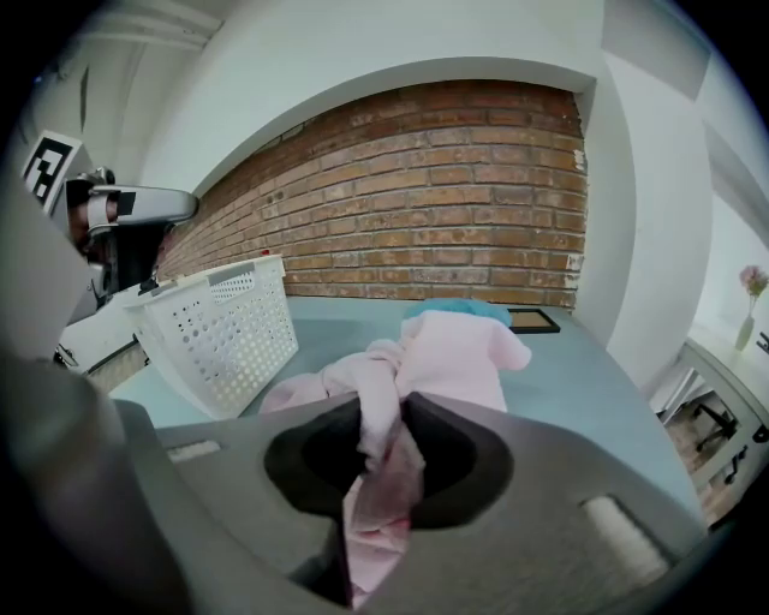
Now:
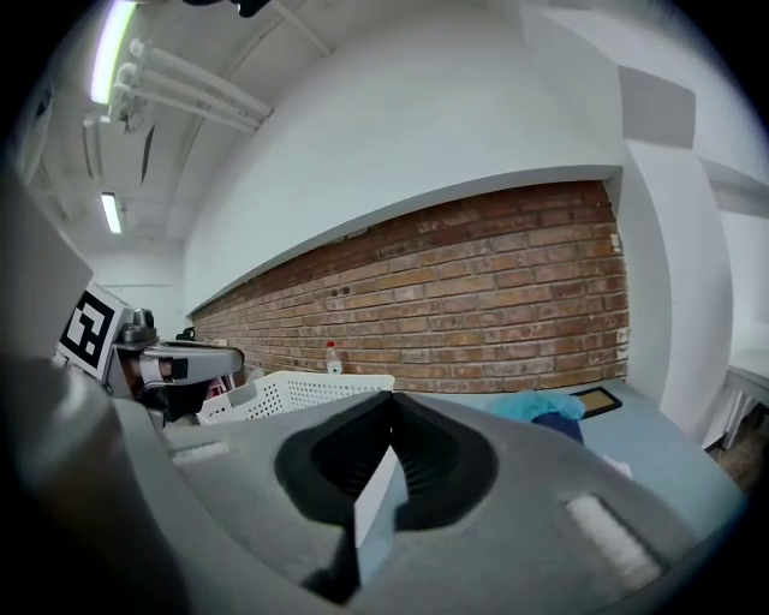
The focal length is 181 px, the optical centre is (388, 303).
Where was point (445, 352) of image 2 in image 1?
[373, 254]
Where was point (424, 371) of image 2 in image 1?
[354, 276]
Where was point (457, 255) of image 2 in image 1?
[389, 148]
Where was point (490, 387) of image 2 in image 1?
[418, 294]
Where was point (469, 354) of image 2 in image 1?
[397, 257]
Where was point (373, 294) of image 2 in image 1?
[304, 196]
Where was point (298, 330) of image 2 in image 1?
[241, 246]
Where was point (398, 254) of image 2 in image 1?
[329, 150]
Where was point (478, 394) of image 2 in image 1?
[405, 300]
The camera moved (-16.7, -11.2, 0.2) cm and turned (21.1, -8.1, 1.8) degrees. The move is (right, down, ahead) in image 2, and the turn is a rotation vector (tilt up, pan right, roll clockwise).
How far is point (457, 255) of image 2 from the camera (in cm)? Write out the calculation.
In image 1: (389, 148)
Lens distortion: too large to triangulate
Estimated depth ~ 58.1 cm
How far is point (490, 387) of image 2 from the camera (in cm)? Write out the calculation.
In image 1: (418, 294)
Lens distortion: too large to triangulate
Estimated depth ~ 54.9 cm
